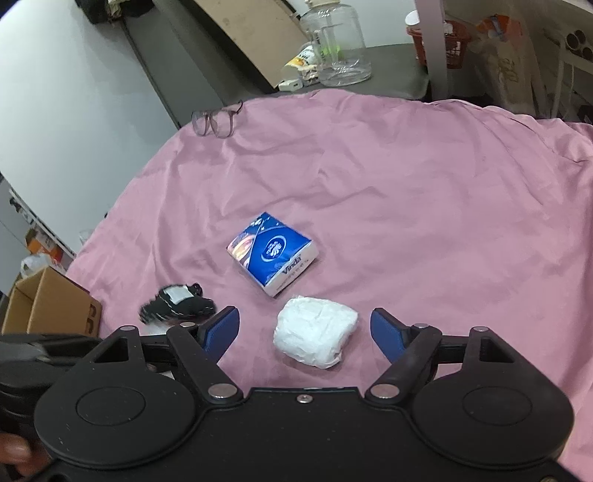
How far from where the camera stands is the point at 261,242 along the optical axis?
0.756ft

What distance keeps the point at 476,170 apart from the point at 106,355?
11.56 inches

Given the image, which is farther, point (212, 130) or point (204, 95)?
point (204, 95)

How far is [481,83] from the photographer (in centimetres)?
58.7

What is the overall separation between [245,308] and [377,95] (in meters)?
0.433

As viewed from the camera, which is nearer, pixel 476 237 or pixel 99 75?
pixel 476 237

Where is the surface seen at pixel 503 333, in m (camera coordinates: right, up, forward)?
(0.130, -0.059, 0.140)

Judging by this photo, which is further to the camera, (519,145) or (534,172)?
(519,145)

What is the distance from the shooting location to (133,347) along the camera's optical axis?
0.069 metres

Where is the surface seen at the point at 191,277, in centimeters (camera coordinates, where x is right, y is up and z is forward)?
(-11.4, -3.3, 26.1)

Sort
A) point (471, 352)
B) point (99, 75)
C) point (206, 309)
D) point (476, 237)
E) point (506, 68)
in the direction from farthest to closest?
1. point (99, 75)
2. point (506, 68)
3. point (206, 309)
4. point (476, 237)
5. point (471, 352)

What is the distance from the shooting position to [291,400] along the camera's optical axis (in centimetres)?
5.5

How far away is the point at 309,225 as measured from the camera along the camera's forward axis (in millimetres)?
252

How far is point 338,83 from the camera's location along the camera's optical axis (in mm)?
508

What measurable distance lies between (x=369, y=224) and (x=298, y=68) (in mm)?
523

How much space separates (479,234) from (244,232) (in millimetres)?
203

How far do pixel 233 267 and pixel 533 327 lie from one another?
257 millimetres

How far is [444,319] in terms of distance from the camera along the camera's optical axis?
0.161m

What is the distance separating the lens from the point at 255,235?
9.44 inches

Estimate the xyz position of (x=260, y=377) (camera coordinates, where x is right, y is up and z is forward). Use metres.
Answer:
(-0.030, -0.092, 0.175)

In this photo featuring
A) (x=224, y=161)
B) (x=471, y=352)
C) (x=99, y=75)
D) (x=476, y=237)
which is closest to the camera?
(x=471, y=352)

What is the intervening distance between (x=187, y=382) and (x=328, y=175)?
25.7cm

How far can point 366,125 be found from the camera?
0.307 metres
